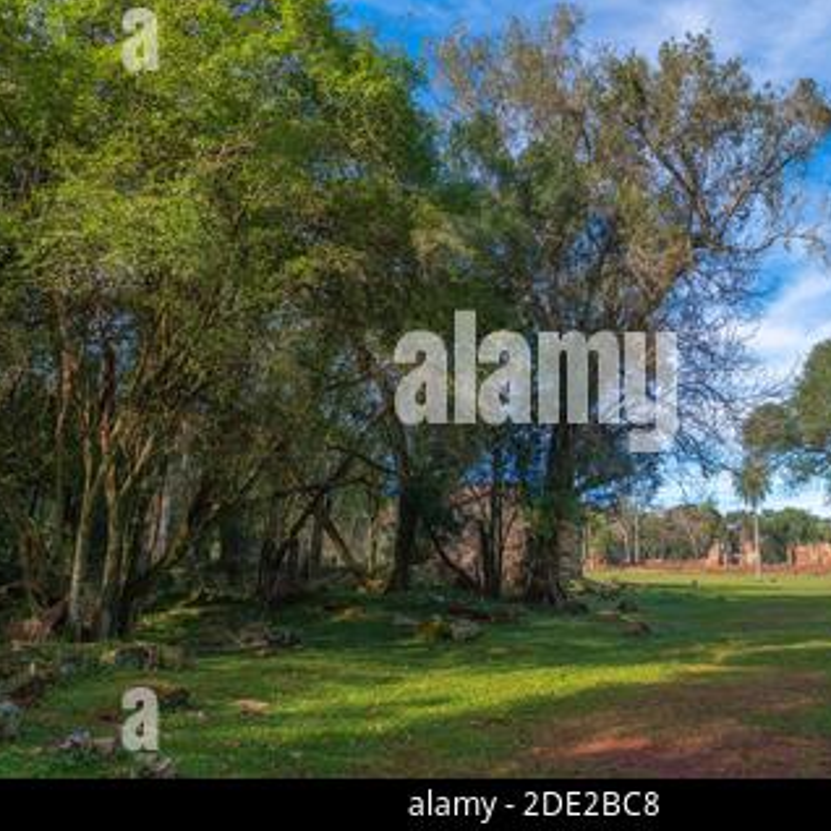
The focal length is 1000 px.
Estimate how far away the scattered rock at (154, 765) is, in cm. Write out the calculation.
Opposite edges: (133, 765), (175, 765)
True size ~ 31.0 cm
Size in pixels = 175 - 133 = 42 px
Distance from the camera = focal length * true size / size in pixels = 1000 * 31.0 / 42 = 738.1 cm
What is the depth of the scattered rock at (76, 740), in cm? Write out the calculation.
Opposite edges: (59, 741), (94, 741)
True size ~ 27.9 cm
Size in pixels = 94 - 59 = 35 px
Distance from the camera = focal length * true size / size in pixels = 1000 * 27.9 / 35 = 797.1 cm
